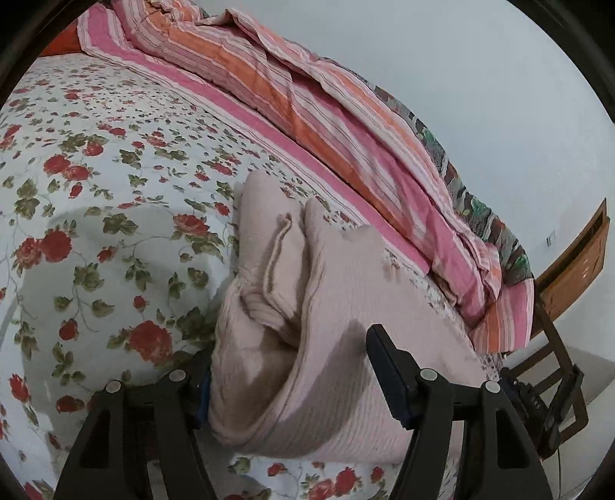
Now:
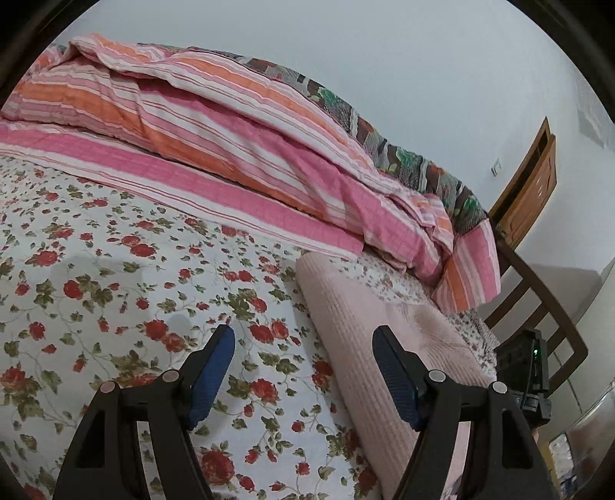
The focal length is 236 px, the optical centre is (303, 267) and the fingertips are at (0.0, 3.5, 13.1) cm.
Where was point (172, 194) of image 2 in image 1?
[307, 172]
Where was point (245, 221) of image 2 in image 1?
[356, 215]
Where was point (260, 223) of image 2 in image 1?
[365, 220]
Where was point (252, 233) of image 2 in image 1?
[359, 225]
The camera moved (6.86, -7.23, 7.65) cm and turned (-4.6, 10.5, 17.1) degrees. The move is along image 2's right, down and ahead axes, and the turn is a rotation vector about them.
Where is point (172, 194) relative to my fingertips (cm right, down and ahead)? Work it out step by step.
Match in image 1: (307, 172)
Lens distortion: too large to triangulate
Estimated depth ≈ 27.7 cm
Right of the camera ≈ -18.0 cm
Down from the camera ≈ -10.0 cm
From the fingertips = (right, down, depth) − fingertips = (-18.0, -10.0, 27.7) − (0.0, 3.5, 13.1) = (-18.0, -13.5, 14.6) cm
If I closed now, would that point be between the fingertips? no
